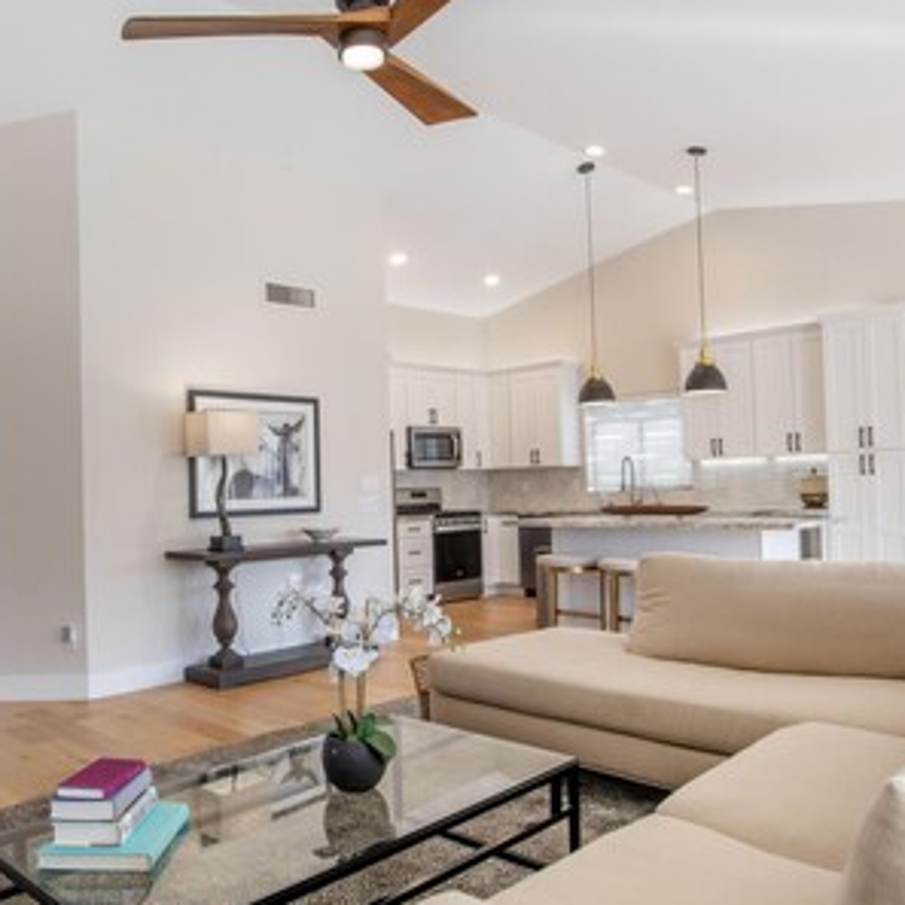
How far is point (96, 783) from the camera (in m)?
1.973
